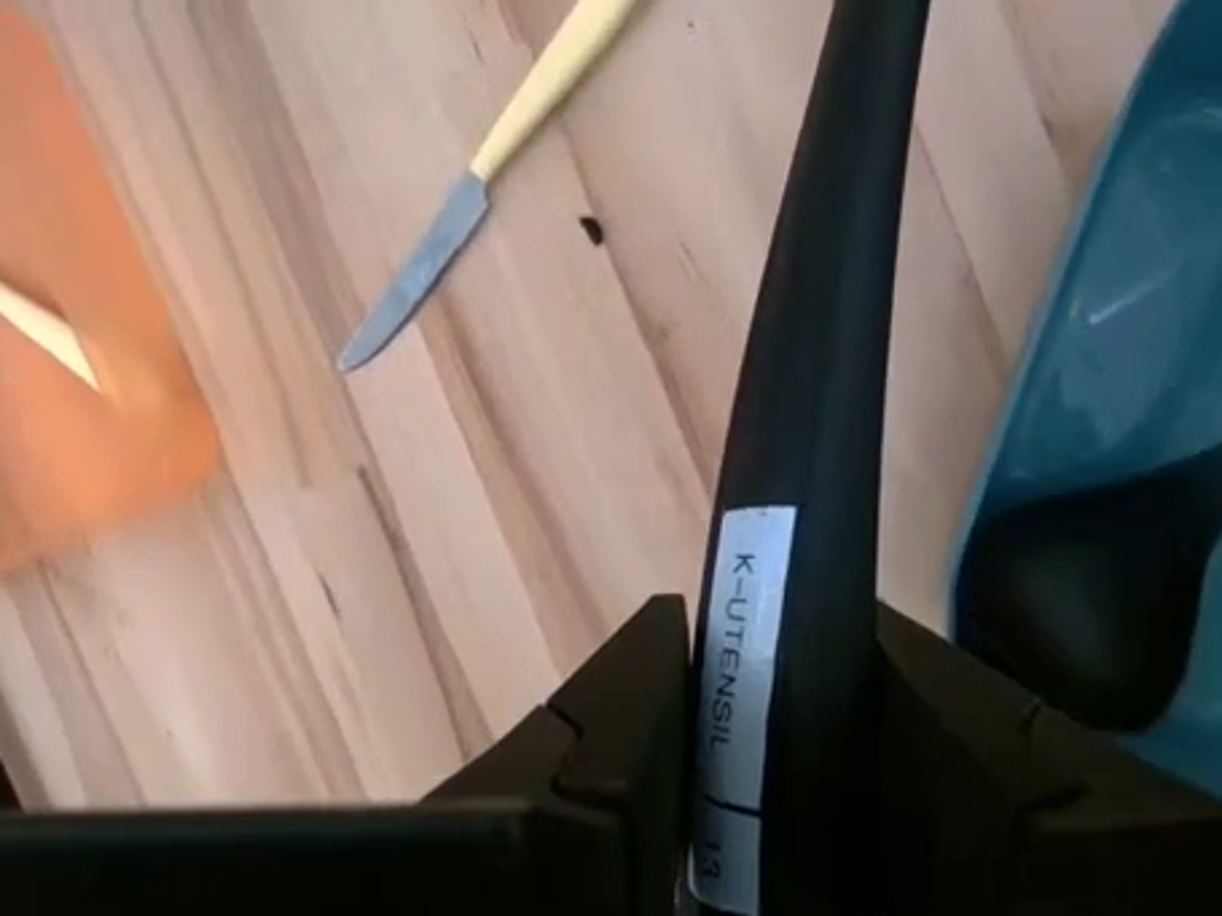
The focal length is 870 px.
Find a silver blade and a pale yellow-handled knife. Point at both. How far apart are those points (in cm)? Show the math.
Silver blade: at (457, 218), depth ≈ 38.1 cm
Pale yellow-handled knife: at (417, 283), depth ≈ 38.9 cm
Difference across the image ≈ 3.3 cm
Depth difference = 38.9 - 38.1 = 0.8 cm
Straight-line distance = √(difference across the image² + depth difference²) = √(3.3² + 0.8²) = 3.4 cm
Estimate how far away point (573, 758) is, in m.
0.07
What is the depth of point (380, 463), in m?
0.40
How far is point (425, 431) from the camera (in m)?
0.40
